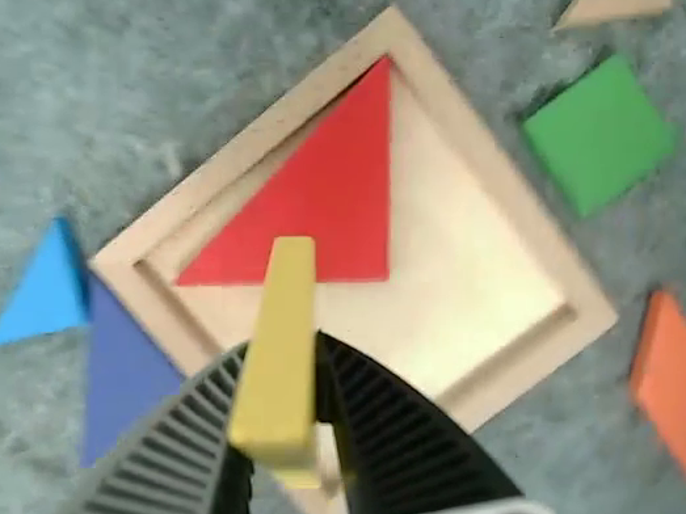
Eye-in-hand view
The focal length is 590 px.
1. How far is the large triangle @ (314, 205) from me, looking through this camera? [centimeters] Use a full sentence.
By my estimate, the large triangle @ (314, 205) is 18.2 cm from the camera.
2. How far is pixel (386, 218) from me, looking through this camera? [centimeters] Tell me briefly.
By my estimate, pixel (386, 218) is 18.3 cm from the camera.
3. How far is pixel (299, 176) from me, looking through this camera? [centimeters] Tell me briefly.
By my estimate, pixel (299, 176) is 18.1 cm from the camera.
4. How far is pixel (592, 464) from me, looking through this camera? [centimeters] Tell me briefly.
By my estimate, pixel (592, 464) is 20.2 cm from the camera.
5. How far is pixel (685, 214) from me, looking through this camera? [centimeters] Tell me briefly.
By my estimate, pixel (685, 214) is 19.1 cm from the camera.
